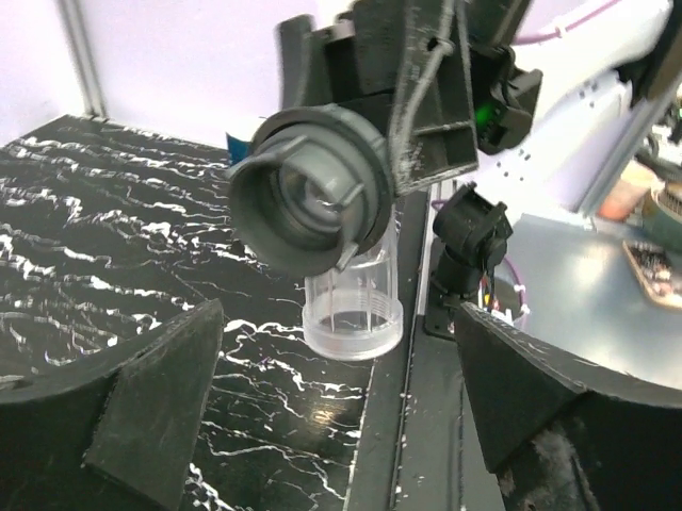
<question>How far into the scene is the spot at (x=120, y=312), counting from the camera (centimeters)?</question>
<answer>48.8</answer>
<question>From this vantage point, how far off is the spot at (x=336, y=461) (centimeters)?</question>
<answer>39.5</answer>
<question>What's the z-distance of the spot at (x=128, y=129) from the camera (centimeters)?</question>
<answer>81.5</answer>
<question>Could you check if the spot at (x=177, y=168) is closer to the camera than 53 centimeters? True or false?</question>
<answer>false</answer>
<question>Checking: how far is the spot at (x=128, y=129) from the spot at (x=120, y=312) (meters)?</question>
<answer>0.486</answer>
